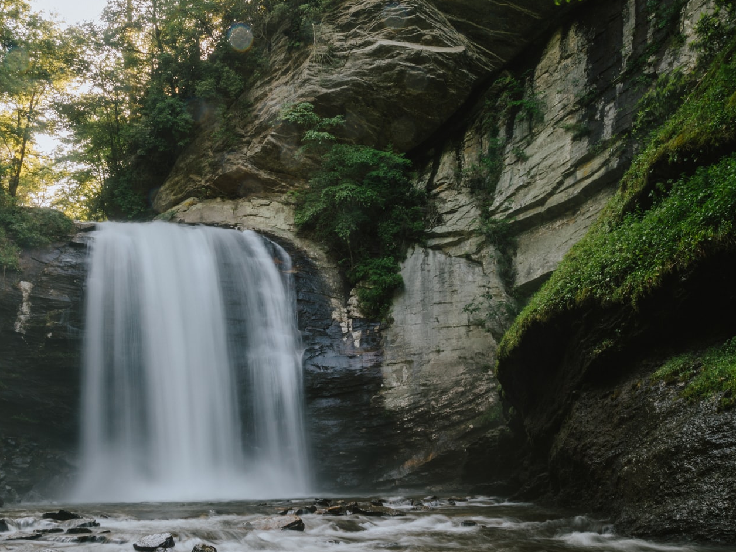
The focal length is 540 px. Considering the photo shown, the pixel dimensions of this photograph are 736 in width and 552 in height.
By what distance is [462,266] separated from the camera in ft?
52.4

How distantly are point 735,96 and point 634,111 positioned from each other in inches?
248

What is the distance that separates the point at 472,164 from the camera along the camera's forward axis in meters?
17.3

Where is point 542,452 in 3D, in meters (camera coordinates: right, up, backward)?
(3.08, -3.15, -10.00)

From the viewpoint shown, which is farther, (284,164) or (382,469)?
(284,164)

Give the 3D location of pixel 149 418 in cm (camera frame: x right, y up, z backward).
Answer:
(-607, -395, -1451)

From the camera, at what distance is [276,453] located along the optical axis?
14.8 meters

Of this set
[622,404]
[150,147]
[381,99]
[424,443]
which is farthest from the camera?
[150,147]

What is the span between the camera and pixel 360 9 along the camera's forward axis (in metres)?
18.0

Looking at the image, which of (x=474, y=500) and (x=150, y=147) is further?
(x=150, y=147)

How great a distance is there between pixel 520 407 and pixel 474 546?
14.8ft

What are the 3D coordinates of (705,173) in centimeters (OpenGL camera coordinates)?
(412, 127, -703)

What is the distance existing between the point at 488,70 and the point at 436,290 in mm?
7464

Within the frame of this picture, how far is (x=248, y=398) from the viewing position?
1520 centimetres

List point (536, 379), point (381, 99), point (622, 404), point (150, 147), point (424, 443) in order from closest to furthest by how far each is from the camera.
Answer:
point (622, 404) → point (536, 379) → point (424, 443) → point (381, 99) → point (150, 147)

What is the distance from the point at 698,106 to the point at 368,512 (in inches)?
317

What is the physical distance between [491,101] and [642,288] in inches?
470

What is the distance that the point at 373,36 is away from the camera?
17.6m

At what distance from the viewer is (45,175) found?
23.9 meters

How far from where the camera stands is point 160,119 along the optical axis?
68.3 ft

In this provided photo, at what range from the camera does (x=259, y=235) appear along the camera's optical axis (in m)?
18.1

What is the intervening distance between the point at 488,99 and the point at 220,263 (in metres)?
9.99

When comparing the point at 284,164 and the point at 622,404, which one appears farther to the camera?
the point at 284,164
